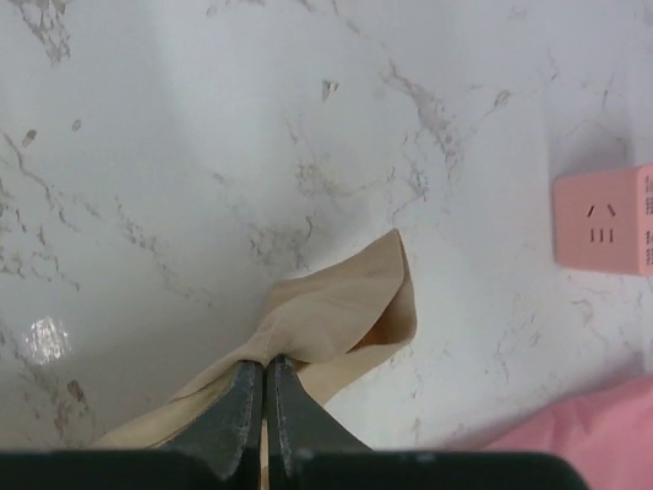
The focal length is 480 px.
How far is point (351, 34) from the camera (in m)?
0.276
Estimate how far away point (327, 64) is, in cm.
27.7
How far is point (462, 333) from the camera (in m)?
0.313
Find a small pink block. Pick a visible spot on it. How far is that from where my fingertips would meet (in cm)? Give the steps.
Where the fingertips would meet: at (266, 362), depth ~ 14.9 cm
Small pink block: at (611, 219), depth ~ 26.7 cm
Forward = object depth - fingertip depth = 26.7 - 14.9 = 11.8 cm
Right of the fingertips ~ 19.3 cm
Down from the fingertips ~ -6.3 cm
Total distance = sqrt(forward**2 + right**2 + down**2) = sqrt(11.8**2 + 19.3**2 + (-6.3)**2) = 23.5 cm
